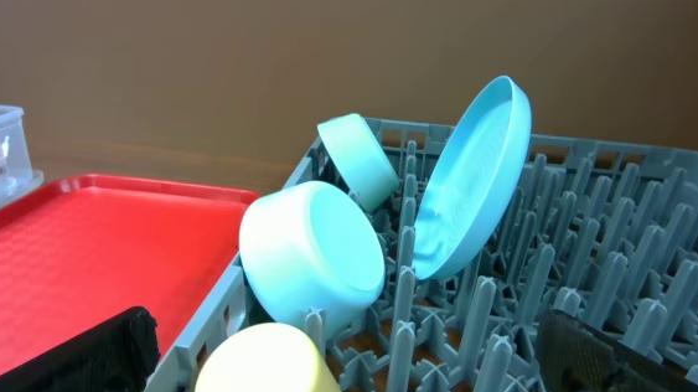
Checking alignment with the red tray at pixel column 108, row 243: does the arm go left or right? Left
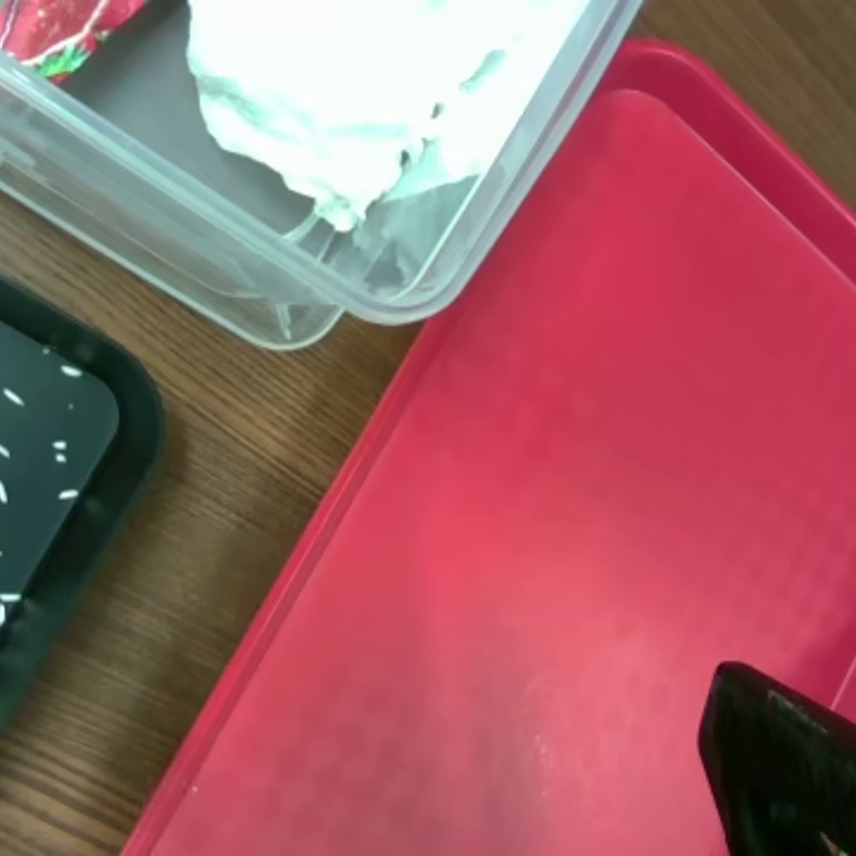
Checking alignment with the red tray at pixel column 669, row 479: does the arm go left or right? Right
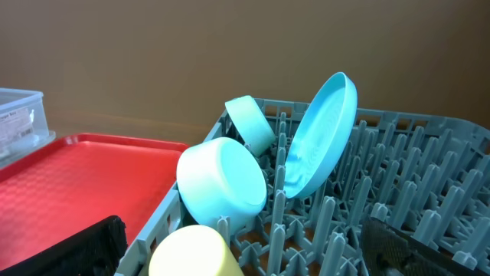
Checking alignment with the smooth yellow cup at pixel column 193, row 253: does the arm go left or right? Left
